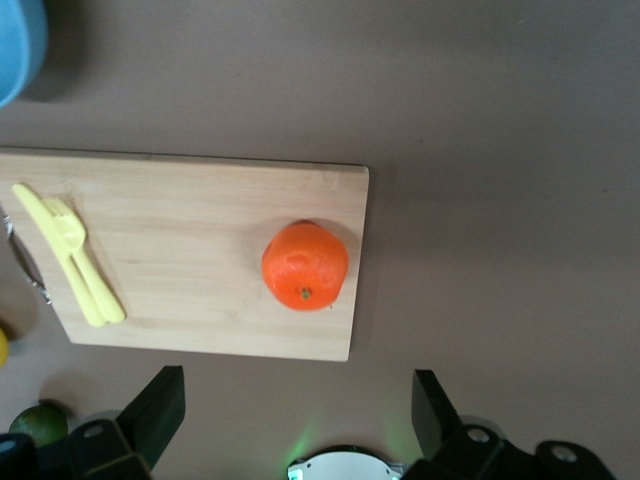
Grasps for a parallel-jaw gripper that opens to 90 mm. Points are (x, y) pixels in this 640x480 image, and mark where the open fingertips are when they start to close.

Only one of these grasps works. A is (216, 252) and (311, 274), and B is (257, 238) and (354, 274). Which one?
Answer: B

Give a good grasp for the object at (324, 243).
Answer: [[252, 256], [356, 269]]

